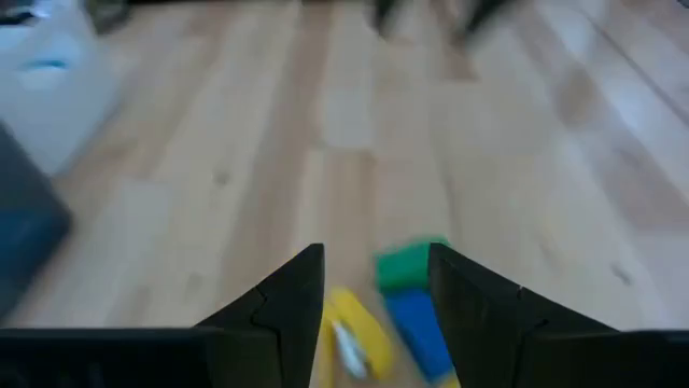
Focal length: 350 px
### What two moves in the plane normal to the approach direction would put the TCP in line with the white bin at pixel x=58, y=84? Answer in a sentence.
The alignment correction needed for the white bin in the end effector's frame is 207 millimeters left and 47 millimeters up.

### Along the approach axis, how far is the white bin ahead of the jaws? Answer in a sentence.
Moving straight along its axis, the tool tip reaches the level of the white bin after 150 millimeters.

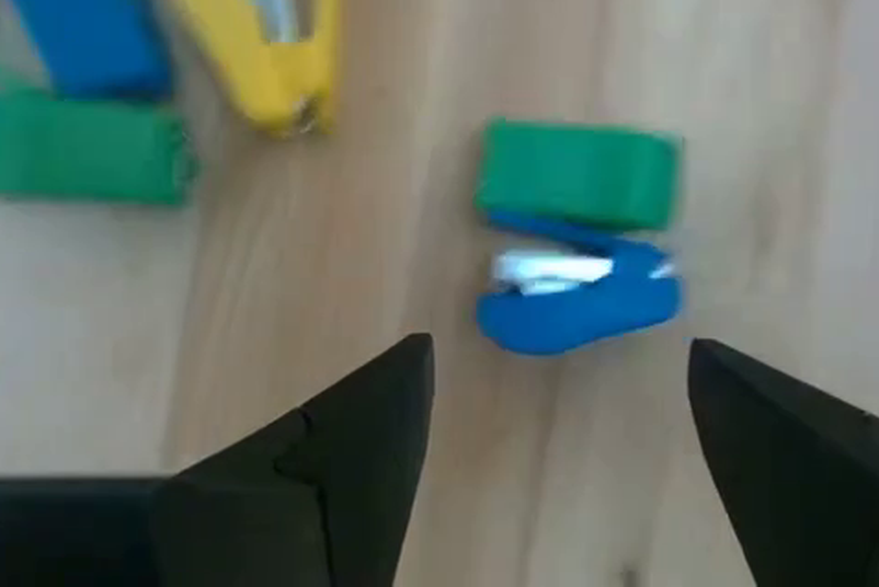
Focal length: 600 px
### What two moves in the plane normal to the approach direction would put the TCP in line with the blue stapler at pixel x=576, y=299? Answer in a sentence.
The alignment correction needed for the blue stapler at pixel x=576, y=299 in the end effector's frame is 2 millimeters right and 9 millimeters up.

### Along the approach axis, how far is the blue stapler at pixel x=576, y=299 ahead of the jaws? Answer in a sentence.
Moving straight along its axis, the tool tip reaches the level of the blue stapler at pixel x=576, y=299 after 7 millimeters.

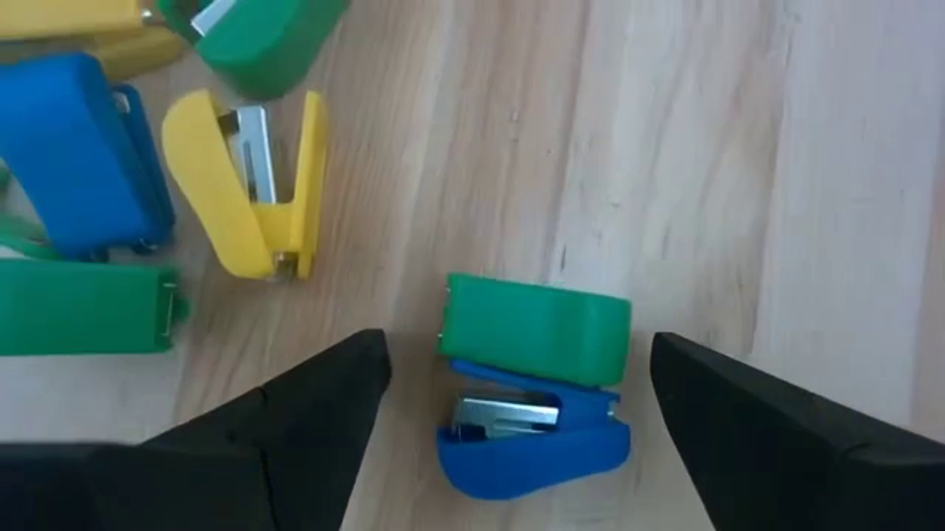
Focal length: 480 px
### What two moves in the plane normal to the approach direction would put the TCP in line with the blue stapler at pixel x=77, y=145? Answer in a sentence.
The alignment correction needed for the blue stapler at pixel x=77, y=145 in the end effector's frame is 71 millimeters left and 47 millimeters up.

